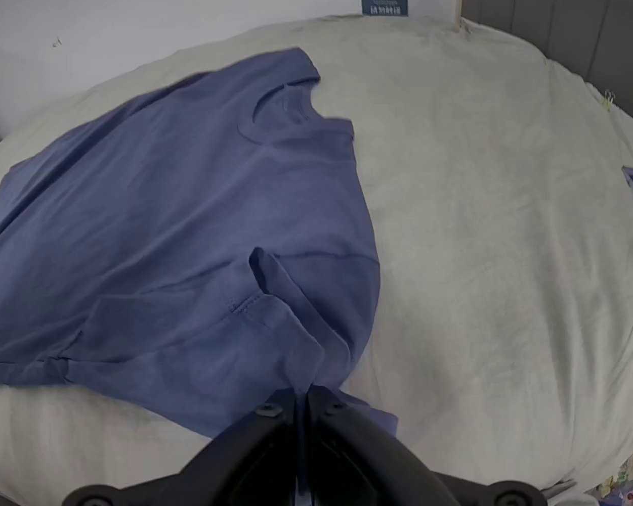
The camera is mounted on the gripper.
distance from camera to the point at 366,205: 21 cm
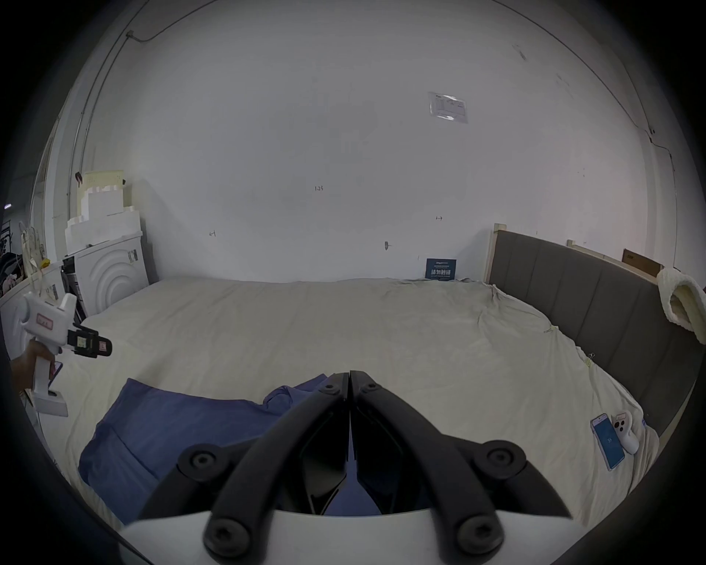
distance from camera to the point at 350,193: 96 cm
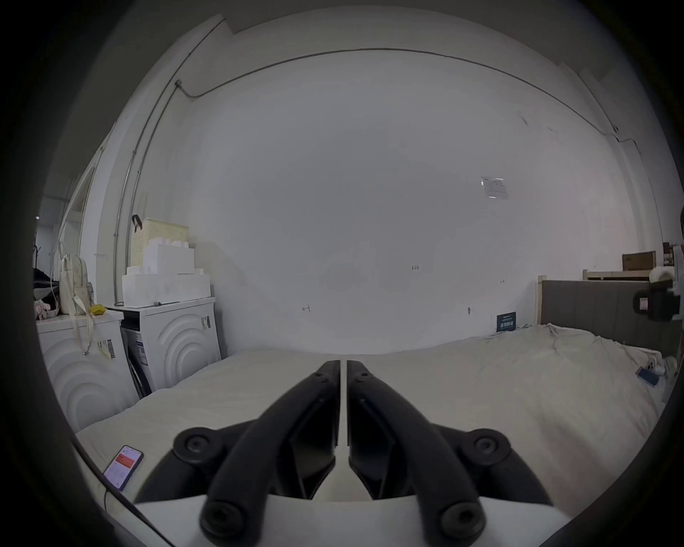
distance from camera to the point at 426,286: 110 cm
